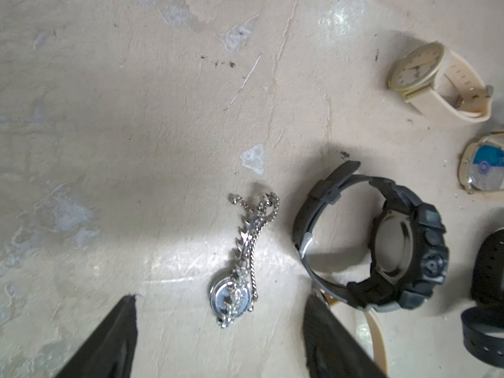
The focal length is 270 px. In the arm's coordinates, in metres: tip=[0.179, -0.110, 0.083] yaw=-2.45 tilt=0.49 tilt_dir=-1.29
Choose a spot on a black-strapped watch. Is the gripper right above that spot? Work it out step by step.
Black-strapped watch: at (408, 250)
Spot straight below the gripper: (197, 241)
Offset right in the image ≈ 0.111 m
Offset up in the image ≈ -0.001 m
Image right, in the arm's axes = (cos(yaw), sin(yaw)) = (cos(-2.45), sin(-2.45)) = (-0.770, -0.638)
Image up, in the arm's axes = (-sin(yaw), cos(yaw)) = (0.638, -0.770)
Move = offset right * image right + offset up * image up = 0.111 * (-0.770, -0.638) + (-0.001) * (0.638, -0.770) = (-0.086, -0.070) m
Goal = tip + move = (0.179, -0.110) + (-0.086, -0.070) = (0.093, -0.180) m
Length of the move = sqrt((-0.086)^2 + (-0.070)^2) = 0.111 m
Lined up (within 0.02 m)? 0.111 >= 0.02, so no
